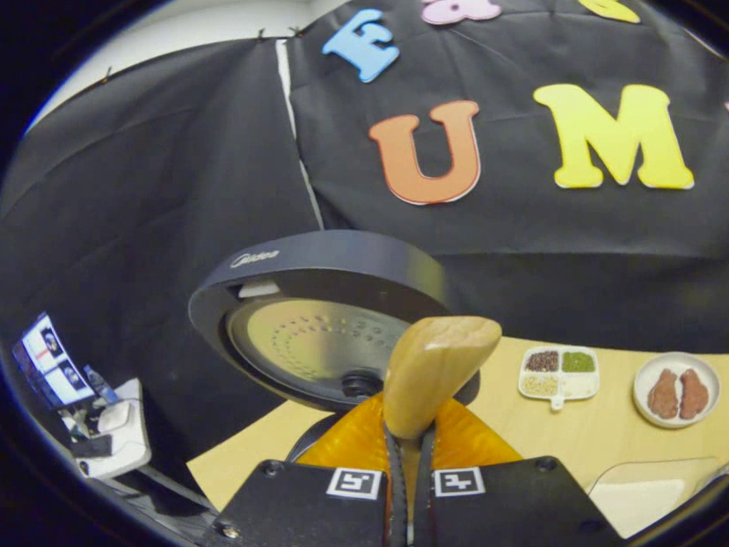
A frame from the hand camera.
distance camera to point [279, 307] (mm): 195
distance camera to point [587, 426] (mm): 284
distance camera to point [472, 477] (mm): 55
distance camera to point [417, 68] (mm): 559
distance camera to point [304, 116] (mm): 821
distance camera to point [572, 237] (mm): 521
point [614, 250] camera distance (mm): 455
